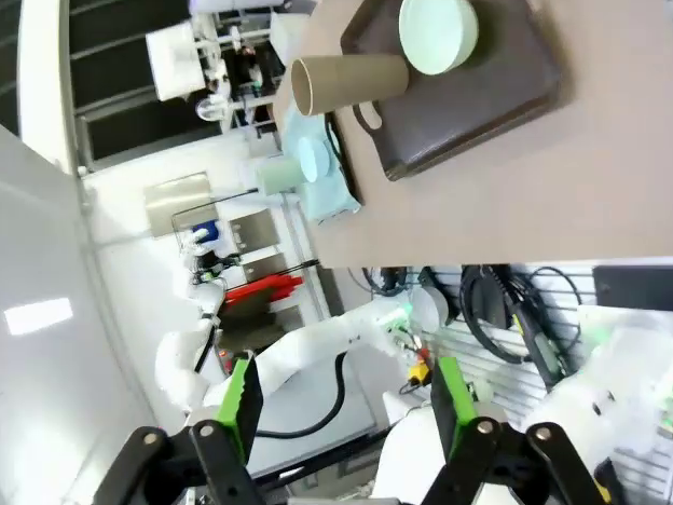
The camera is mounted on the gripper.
please estimate depth for point <449, 23>
No need to be exact. Answer: Looks like 0.4 m.
Report the depth value at point <22, 203>. No need to be exact. Answer: Close to 2.3 m.
Point <422, 198> closer than 0.43 m to the lens? Answer: nope
How far does the camera sit from point <239, 133>? No need to be exact. Answer: The depth is 4.4 m.
Compute the norm of the vector from point <239, 133> to point <282, 391>. No need to be exact. Answer: I'd say 3.1 m.
What's the camera's distance to point <137, 112>? No need to be exact. Answer: The camera is 3.8 m from point <137, 112>.
What distance separates point <282, 391> from the camera? No need to be exact. Answer: Depth: 4.4 m.
Estimate, in the real 3D scene, the distance from point <91, 54> to point <422, 198>. No need to be exact. Answer: Roughly 4.7 m in a straight line.
